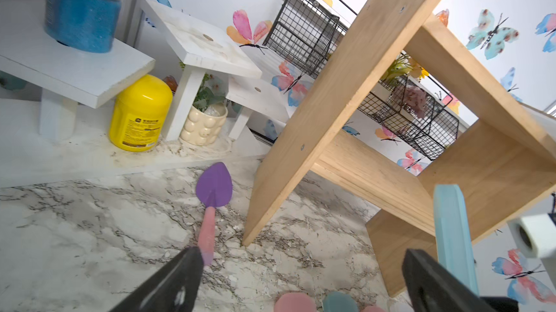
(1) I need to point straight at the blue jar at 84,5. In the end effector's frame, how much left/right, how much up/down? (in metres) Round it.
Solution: 0.26 metres left / 0.10 metres up
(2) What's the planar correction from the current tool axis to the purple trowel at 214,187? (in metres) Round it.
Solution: 0.18 metres left / 0.20 metres down
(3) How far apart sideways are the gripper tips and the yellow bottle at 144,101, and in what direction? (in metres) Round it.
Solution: 0.25 metres left
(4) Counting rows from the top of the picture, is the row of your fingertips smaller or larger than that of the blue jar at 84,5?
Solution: larger
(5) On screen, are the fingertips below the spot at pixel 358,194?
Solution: yes
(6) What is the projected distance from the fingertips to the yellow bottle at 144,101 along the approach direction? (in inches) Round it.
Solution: 10 inches
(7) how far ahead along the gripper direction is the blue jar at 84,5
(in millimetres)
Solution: 229 millimetres
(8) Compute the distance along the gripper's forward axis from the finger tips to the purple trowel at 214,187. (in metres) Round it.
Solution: 0.29 metres
